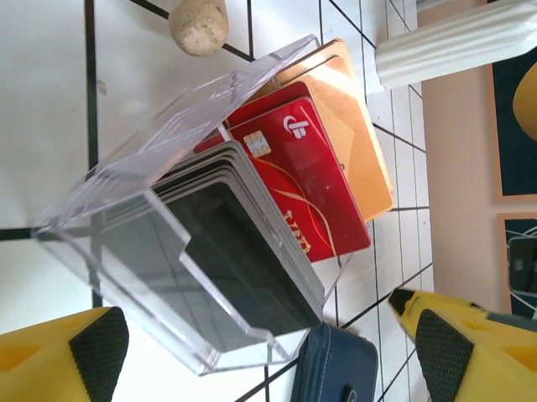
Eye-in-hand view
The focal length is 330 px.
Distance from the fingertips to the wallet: 174 millimeters.
